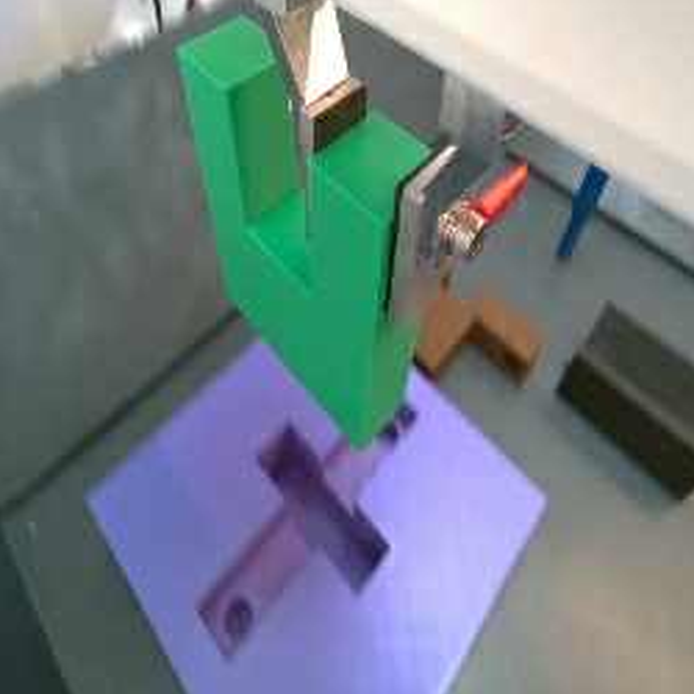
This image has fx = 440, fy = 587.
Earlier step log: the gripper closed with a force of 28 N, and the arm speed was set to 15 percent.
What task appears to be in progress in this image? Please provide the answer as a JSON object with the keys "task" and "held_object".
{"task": "assembling parts by placing a held piece into a slotted base", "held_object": "green U-shaped block"}
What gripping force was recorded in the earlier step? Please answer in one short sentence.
The recorded gripping force was 28 N.
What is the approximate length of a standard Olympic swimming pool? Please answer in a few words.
About 50 metres
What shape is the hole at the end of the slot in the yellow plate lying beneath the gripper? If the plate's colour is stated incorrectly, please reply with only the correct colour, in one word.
Purple
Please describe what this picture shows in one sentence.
A gripper holds a green U-shaped block above a purple plate with a cross-shaped recess, while a brown piece and a dark block rest on the grey surface nearby.
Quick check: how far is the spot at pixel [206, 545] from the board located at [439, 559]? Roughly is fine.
6 inches
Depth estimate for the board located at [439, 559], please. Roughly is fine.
11 inches
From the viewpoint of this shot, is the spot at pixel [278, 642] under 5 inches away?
No
